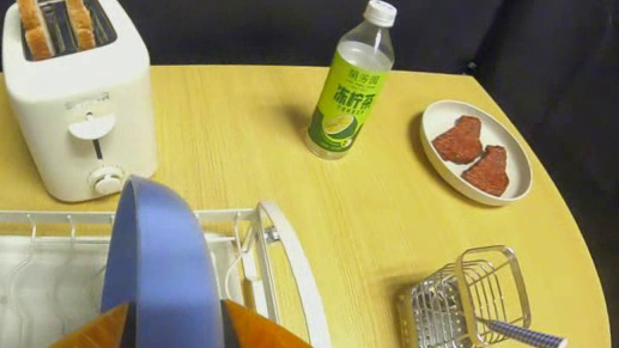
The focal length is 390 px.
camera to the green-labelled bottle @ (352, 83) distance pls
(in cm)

It's about 38.3 centimeters away.

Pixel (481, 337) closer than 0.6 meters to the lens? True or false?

True

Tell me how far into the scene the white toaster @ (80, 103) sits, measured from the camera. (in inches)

9.6 inches, roughly.

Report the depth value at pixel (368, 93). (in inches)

15.5 inches.

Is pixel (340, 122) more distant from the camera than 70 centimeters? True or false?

False

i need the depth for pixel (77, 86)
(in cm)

Looks like 23.5 centimeters.

